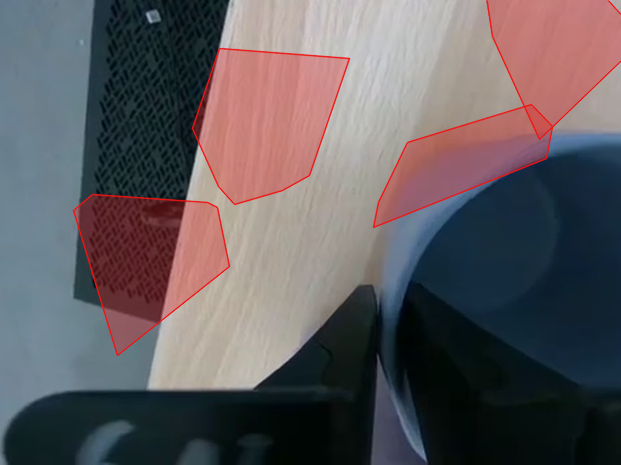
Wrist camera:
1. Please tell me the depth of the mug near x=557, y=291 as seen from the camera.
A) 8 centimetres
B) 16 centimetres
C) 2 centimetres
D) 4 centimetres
B
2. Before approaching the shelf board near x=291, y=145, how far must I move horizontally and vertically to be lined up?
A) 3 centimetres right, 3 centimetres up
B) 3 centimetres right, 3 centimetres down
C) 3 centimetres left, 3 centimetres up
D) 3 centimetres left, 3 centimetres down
C
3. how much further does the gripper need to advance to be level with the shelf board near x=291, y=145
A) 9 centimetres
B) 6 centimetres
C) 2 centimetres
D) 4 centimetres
A
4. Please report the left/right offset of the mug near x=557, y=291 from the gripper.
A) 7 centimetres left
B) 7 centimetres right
B
